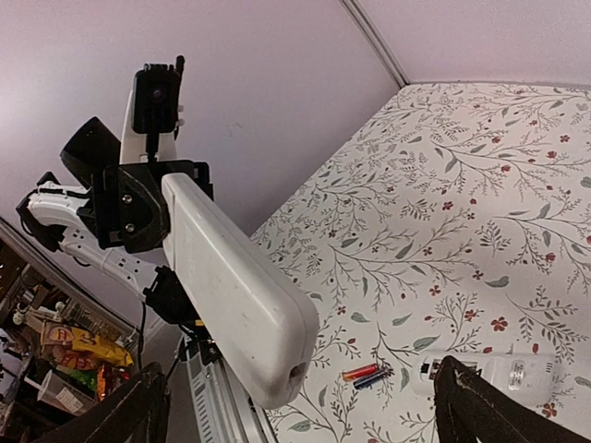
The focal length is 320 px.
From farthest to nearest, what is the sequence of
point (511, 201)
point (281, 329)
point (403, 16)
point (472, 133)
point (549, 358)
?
point (403, 16) → point (472, 133) → point (511, 201) → point (549, 358) → point (281, 329)

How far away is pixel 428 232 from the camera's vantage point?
40.5 cm

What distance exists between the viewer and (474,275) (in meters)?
0.32

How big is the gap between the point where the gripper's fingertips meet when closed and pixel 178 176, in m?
0.13

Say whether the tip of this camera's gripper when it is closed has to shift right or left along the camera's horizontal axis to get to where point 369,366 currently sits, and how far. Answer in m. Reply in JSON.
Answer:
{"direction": "right", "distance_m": 0.079}

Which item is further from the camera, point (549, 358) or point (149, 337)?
point (149, 337)

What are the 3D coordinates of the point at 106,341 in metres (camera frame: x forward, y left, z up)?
(0.695, 0.508, -0.323)

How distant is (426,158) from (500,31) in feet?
0.99

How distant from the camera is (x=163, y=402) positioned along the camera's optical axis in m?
0.09

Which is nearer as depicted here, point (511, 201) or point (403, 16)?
point (511, 201)

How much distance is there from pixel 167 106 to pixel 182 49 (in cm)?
50.5

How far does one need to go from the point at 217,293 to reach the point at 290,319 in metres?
0.04

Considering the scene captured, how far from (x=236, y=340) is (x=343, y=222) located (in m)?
0.45

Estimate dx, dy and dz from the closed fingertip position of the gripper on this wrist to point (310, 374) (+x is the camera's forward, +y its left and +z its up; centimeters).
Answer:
(27.7, -1.6, -14.5)

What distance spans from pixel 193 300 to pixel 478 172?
429 mm

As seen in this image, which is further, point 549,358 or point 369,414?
point 369,414

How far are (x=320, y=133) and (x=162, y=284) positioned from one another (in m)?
0.53

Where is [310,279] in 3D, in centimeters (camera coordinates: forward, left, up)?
(50.1, -2.2, -9.5)

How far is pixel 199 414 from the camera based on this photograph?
42.8 centimetres

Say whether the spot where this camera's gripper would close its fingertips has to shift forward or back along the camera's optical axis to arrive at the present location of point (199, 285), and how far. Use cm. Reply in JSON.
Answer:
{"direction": "forward", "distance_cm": 4.3}

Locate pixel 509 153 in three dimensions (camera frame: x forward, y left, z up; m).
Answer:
(0.388, -0.315, 0.098)

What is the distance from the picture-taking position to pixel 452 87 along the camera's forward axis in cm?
61.0

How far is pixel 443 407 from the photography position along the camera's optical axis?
84 millimetres

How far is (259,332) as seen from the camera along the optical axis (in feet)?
0.31

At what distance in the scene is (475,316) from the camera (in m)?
0.28

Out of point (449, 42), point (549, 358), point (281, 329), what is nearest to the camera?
point (281, 329)

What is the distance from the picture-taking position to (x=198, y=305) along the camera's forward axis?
0.468 ft
